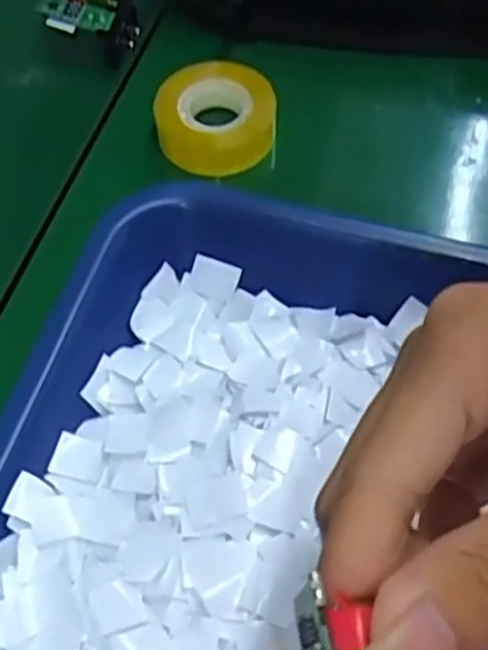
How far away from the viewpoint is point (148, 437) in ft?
0.879

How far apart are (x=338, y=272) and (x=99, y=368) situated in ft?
0.341

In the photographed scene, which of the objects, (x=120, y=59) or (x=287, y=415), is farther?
(x=120, y=59)

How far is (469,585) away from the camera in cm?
13.6

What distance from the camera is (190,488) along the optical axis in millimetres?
252

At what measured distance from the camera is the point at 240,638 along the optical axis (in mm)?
226

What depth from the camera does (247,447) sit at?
0.261 meters

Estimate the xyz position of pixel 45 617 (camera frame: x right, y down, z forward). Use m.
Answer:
(-0.063, 0.093, 0.234)

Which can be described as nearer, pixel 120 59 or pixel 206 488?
pixel 206 488

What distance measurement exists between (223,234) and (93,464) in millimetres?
109

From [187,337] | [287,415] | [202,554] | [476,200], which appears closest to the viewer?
[202,554]

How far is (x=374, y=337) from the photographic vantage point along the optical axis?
300 mm

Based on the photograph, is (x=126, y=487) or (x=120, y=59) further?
(x=120, y=59)

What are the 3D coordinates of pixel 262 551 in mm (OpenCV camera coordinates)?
(6, 72, 235)

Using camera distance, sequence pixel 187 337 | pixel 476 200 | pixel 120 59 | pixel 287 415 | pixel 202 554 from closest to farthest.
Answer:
pixel 202 554 < pixel 287 415 < pixel 187 337 < pixel 476 200 < pixel 120 59

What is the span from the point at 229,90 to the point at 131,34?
74 millimetres

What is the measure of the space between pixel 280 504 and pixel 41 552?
3.17 inches

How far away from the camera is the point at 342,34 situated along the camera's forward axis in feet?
1.338

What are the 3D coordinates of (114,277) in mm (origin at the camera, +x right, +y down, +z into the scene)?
(-51, -18, 296)

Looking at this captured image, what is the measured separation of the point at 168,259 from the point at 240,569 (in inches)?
5.42

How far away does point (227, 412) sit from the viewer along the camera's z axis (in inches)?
10.90

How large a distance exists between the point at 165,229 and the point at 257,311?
51 mm

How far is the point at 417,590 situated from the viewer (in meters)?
0.134
